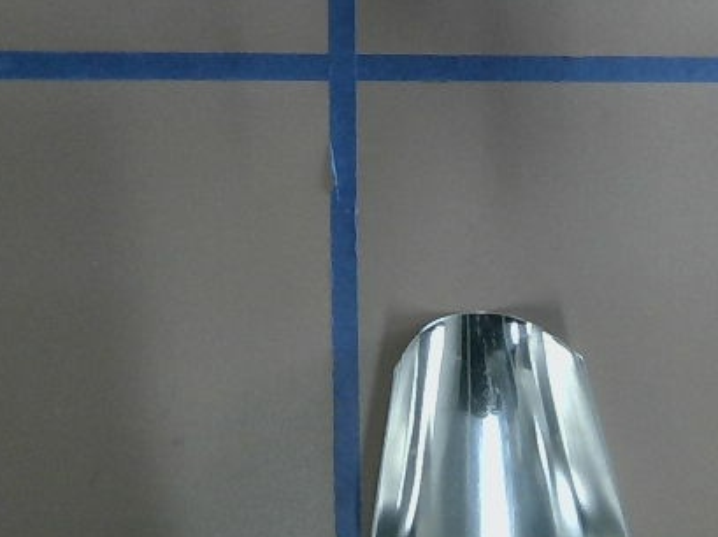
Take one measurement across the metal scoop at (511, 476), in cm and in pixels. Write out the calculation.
Real size ≈ 9.0 cm
Edges: (380, 476), (611, 476)
Size in the image = 611 - 380 = 231 px
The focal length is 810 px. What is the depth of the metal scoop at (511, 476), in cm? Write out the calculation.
Depth = focal length · real size / size in the image = 810 · 9.0 / 231 = 31.6 cm
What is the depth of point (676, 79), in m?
0.321
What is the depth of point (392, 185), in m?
0.307
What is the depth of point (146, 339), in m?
0.298
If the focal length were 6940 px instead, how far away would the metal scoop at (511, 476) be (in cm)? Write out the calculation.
Depth = focal length · real size / size in the image = 6940 · 9.0 / 231 = 270.4 cm
